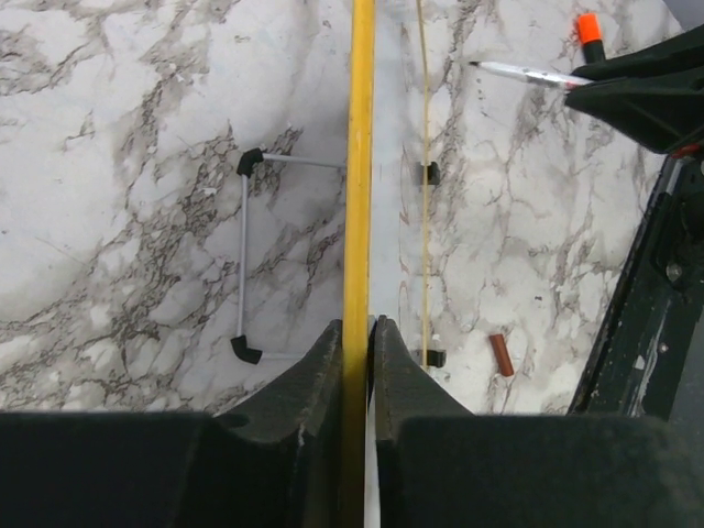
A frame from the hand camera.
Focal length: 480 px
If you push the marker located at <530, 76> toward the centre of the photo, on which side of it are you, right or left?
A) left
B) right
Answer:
B
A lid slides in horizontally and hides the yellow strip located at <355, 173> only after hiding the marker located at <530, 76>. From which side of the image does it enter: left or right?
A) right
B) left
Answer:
A
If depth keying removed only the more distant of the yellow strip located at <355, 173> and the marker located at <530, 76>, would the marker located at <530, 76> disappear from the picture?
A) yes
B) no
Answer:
A
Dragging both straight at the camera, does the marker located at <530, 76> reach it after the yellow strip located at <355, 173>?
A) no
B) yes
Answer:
B
